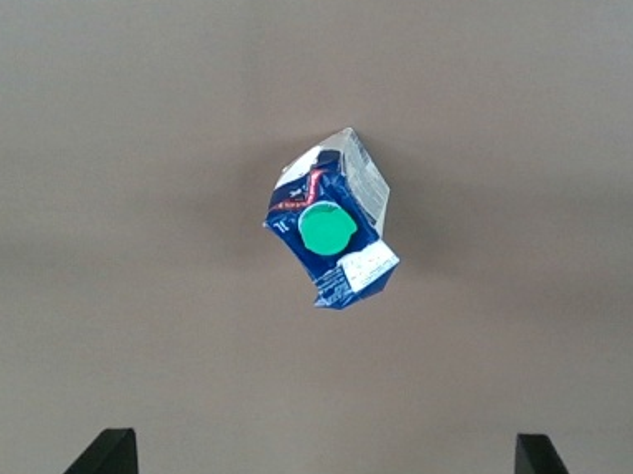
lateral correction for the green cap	17 millimeters left
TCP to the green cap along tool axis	233 millimeters
